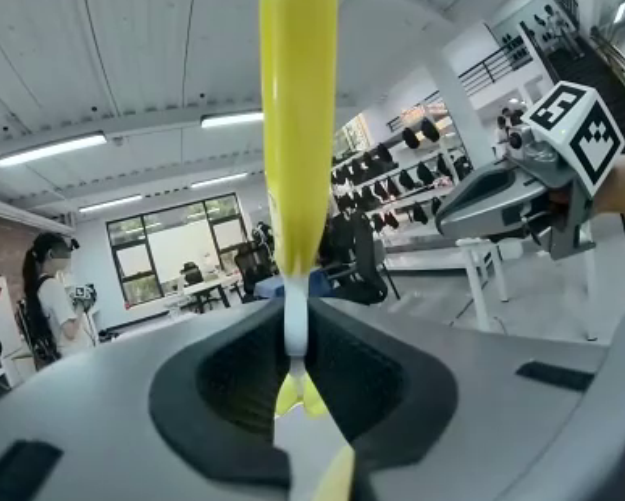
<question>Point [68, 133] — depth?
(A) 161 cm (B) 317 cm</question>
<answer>A</answer>
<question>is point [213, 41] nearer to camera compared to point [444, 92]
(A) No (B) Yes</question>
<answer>B</answer>
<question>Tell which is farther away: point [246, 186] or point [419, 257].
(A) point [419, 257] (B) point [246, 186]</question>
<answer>B</answer>
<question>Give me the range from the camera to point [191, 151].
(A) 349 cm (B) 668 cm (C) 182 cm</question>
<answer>A</answer>
